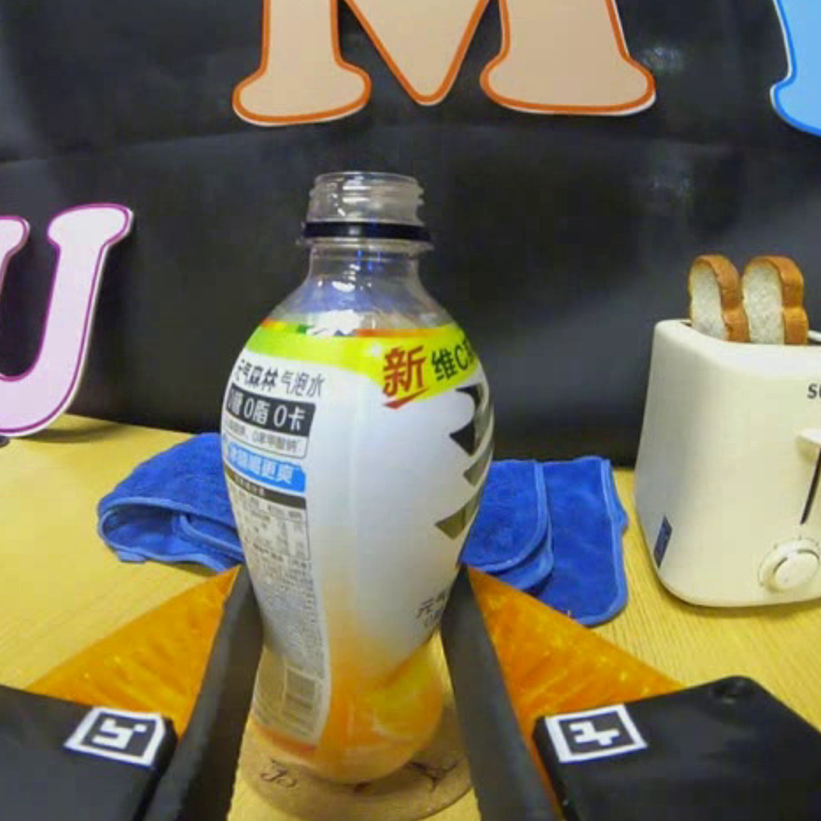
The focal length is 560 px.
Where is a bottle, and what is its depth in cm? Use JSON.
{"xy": [361, 391], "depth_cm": 9.4}
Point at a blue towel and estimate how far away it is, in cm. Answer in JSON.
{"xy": [547, 519], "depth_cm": 33.6}
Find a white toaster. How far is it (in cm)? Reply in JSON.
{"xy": [767, 440], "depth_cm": 21.0}
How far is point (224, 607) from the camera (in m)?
0.110
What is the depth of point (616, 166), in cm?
42.2
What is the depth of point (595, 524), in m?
0.337
